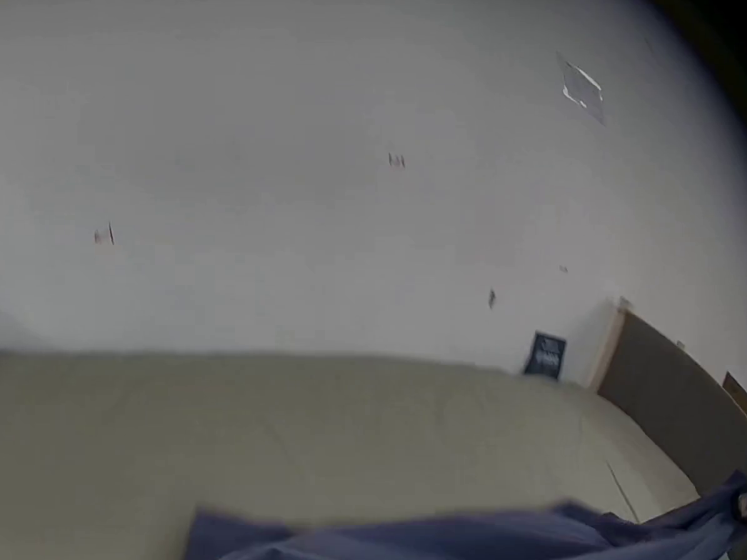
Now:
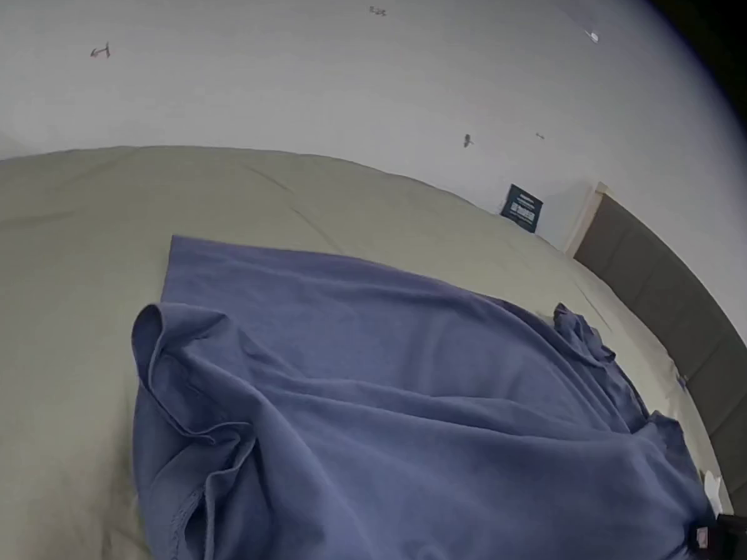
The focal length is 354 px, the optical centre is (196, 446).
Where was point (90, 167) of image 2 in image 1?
[91, 413]
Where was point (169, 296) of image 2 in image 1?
out of view
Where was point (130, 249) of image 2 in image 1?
out of view
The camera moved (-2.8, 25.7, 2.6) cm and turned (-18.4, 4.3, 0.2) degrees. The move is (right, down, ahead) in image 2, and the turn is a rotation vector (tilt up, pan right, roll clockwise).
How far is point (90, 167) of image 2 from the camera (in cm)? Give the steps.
In image 1: (91, 413)
Lens distortion: too large to triangulate
Depth ≈ 46.8 cm
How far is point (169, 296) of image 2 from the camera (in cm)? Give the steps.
In image 1: out of view, so can't triangulate
Depth ≈ 23.5 cm
